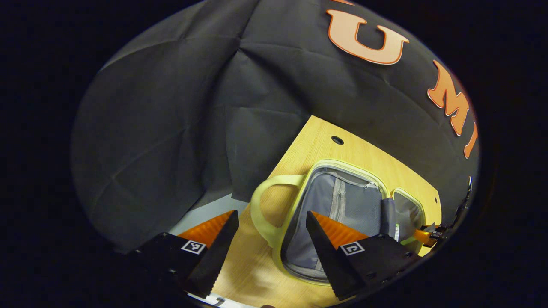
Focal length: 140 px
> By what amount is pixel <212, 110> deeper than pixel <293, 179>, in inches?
12
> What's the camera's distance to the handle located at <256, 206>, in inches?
8
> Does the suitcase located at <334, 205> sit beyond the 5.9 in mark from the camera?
Yes
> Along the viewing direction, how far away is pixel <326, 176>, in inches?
12
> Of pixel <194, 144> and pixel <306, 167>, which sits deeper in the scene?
pixel <194, 144>
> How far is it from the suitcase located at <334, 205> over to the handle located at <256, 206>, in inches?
7
